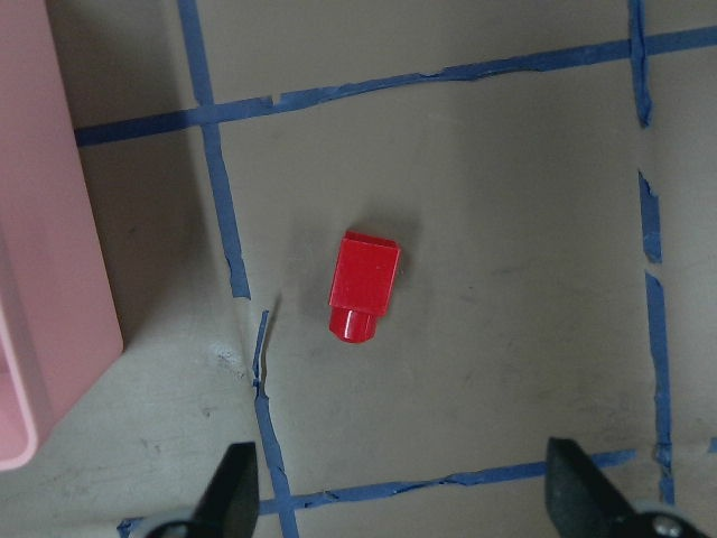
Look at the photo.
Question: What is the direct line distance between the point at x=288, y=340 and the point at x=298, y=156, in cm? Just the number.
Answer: 10.7

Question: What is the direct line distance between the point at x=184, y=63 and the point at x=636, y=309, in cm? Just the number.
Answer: 29.2

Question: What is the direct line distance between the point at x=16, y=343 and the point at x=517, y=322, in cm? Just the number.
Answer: 25.0

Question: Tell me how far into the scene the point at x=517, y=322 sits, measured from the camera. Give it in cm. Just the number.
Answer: 30.7

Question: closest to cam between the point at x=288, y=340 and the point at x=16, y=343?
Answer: point at x=16, y=343

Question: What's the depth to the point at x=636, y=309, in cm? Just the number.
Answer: 30.5

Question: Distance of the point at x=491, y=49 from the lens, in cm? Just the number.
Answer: 27.9

